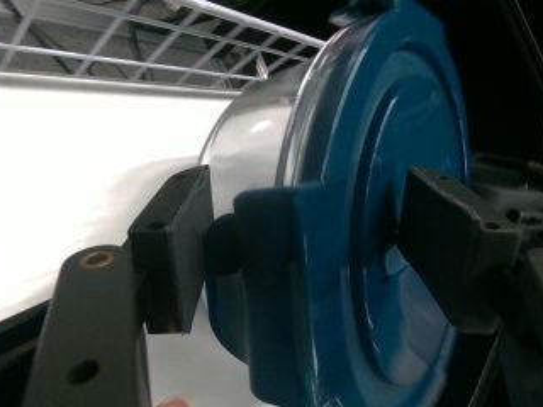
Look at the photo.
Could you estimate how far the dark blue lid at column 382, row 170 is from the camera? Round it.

10 cm.

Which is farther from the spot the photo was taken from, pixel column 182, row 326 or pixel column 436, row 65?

Pixel column 436, row 65.

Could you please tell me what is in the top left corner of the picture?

It is a white wire grid, like part of a rack or basket.

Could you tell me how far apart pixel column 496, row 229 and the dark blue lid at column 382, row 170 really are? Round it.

4 cm.

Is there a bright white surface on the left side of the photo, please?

Yes, there is.

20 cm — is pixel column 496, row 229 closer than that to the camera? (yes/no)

Yes.

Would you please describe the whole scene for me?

A robot gripper with dark jaws is around a clear round container with a blue lid, which is tipped on its side. A bright white surface lies to the left, with white wire mesh above it. The background on the right is mostly dark.

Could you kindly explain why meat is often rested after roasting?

Resting lets the juices settle back through the meat, so less runs out when it is sliced.

